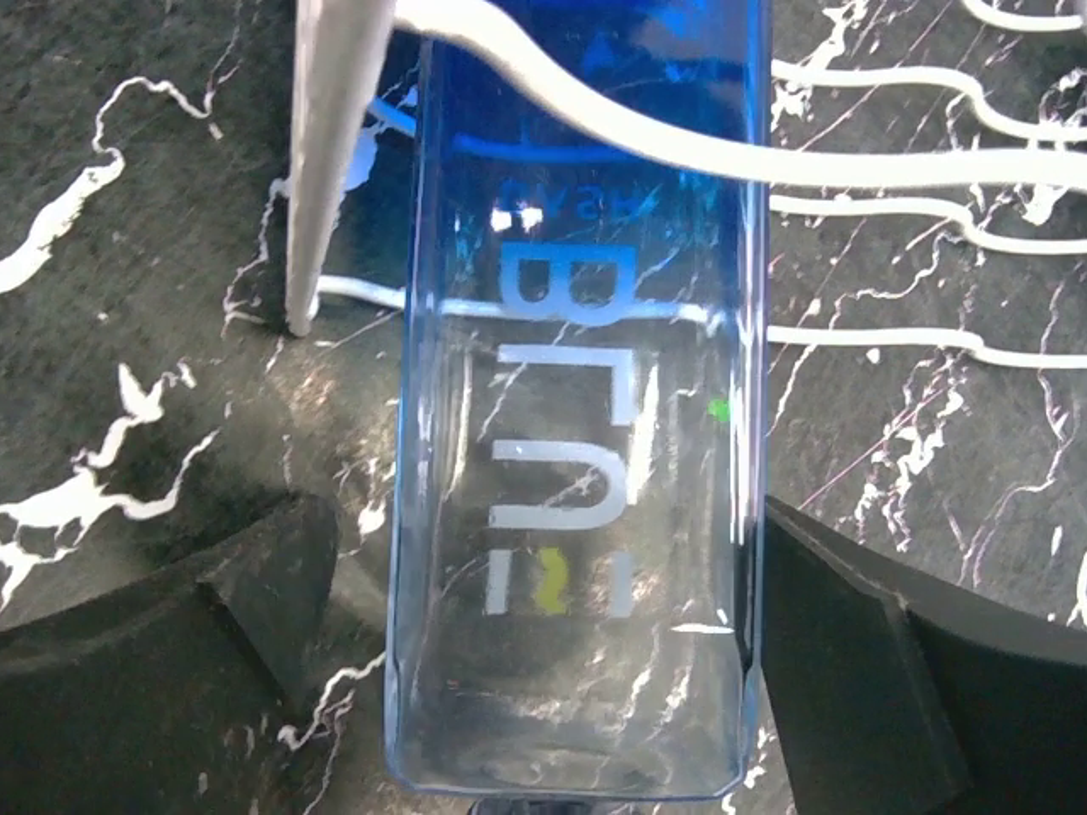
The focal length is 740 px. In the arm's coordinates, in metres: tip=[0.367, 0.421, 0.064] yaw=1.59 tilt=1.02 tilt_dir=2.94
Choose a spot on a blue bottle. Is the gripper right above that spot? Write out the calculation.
Blue bottle: at (571, 680)
Where the gripper would land: (535, 509)
Gap right in the picture: about -0.006 m, after correcting for the viewing angle (in raw pixels, the point is right of the landing spot)
Gap up in the picture: about -0.025 m
Picture right, in the arm's axes = (cos(yaw), sin(yaw)) = (cos(1.59), sin(1.59)) = (-0.019, 1.000)
Picture up, in the arm's axes = (-sin(yaw), cos(yaw)) = (-1.000, -0.019)
Move = gap right * picture right + gap up * picture up = -0.006 * (-0.019, 1.000) + (-0.025) * (-1.000, -0.019) = (0.025, -0.006) m
Goal = tip + move = (0.367, 0.421) + (0.025, -0.006) = (0.392, 0.415) m
Length of the move = sqrt(0.025^2 + (-0.006)^2) = 0.026 m
Lined up (within 0.02 m)? 0.026 >= 0.02, so no
